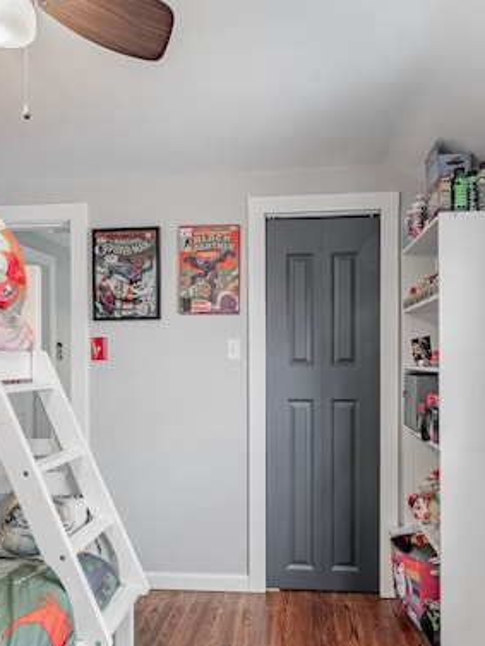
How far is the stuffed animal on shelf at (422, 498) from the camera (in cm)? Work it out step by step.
Endpoints: (434, 469), (434, 524)
Physical span ≈ 25.0 cm
Span in the image = 524 - 469 = 55 px
Focal length ≈ 510 px
Depth = focal length × physical span / span in the image = 510 × 25.0 / 55 = 231.8 cm
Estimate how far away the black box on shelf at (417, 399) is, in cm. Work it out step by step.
Endpoints: (420, 372), (417, 432)
Physical span ≈ 27.8 cm
Span in the image = √((420 - 417)² + (432 - 372)²) = 60 px
Depth = focal length × physical span / span in the image = 510 × 27.8 / 60 = 236.3 cm
